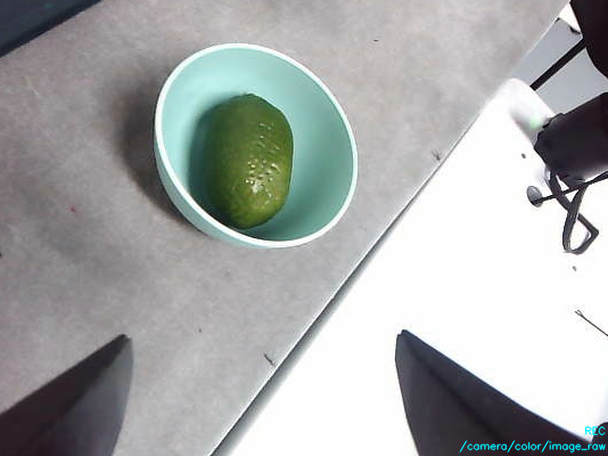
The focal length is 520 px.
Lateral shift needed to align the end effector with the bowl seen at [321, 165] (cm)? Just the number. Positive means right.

3.3

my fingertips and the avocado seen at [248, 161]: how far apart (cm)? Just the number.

17.2

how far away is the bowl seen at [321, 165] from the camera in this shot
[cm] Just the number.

31.9

